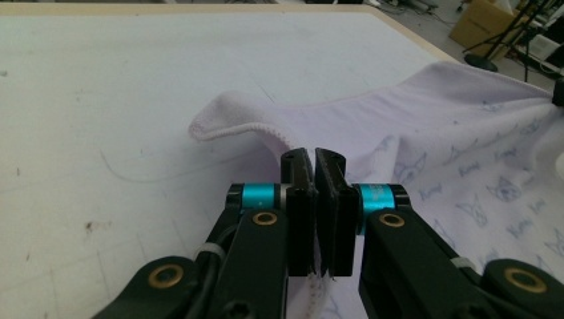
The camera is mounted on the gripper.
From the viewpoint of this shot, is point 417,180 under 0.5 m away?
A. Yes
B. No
A.
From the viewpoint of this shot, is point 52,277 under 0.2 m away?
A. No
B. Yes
B.
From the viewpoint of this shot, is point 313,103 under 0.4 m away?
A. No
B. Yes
B.
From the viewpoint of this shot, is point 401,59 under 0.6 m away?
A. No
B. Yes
B.
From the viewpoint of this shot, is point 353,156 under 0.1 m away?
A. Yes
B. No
B.
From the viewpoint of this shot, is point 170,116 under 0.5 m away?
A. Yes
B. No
A.
